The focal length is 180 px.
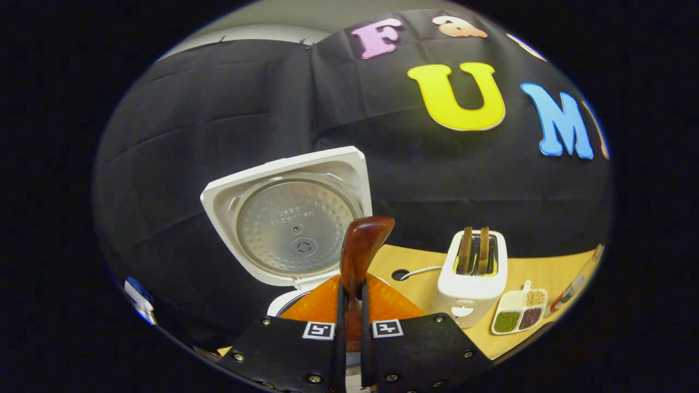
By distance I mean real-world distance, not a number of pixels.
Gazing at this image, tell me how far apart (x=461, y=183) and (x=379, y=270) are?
444mm

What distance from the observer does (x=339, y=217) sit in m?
0.233

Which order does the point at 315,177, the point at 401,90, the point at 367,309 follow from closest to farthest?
1. the point at 367,309
2. the point at 315,177
3. the point at 401,90

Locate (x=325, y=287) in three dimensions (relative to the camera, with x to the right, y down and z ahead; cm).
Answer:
(-1.8, 7.4, 11.3)

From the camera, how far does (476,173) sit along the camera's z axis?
48.5cm

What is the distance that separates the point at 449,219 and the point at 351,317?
24.88 inches

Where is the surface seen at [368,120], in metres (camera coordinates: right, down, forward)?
(0.076, -0.363, 0.647)

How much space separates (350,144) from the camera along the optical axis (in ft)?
2.391

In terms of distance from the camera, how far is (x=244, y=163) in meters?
0.604

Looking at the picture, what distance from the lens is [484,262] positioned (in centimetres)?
21.7

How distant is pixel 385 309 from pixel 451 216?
2.020 ft

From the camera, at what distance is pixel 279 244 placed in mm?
227

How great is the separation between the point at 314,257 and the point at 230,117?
2.350ft

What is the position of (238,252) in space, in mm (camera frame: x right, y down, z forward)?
(-161, 87, 206)

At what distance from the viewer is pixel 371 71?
555 mm

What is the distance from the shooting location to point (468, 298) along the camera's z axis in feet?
0.590

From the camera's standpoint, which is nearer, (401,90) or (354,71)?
(401,90)

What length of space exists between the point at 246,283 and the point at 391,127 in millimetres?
968

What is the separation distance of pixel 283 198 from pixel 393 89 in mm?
643

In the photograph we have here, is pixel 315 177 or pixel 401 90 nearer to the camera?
pixel 315 177

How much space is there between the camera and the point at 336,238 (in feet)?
0.808

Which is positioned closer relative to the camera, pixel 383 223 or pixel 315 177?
pixel 383 223

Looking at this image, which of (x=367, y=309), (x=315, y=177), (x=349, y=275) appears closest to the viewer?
(x=367, y=309)
